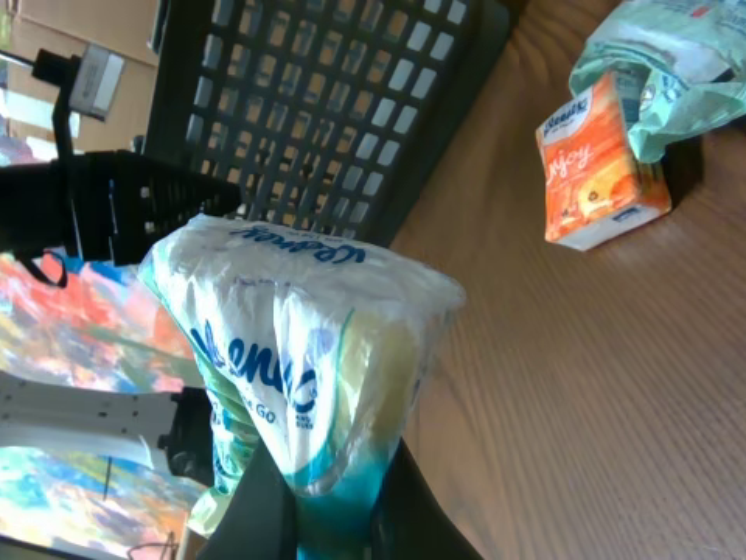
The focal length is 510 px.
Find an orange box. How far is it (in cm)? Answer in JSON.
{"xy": [605, 189], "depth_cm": 22.6}
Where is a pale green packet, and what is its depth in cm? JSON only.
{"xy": [721, 52], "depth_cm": 18.1}
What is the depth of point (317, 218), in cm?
53.0
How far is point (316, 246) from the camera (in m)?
0.087
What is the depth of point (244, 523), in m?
0.062
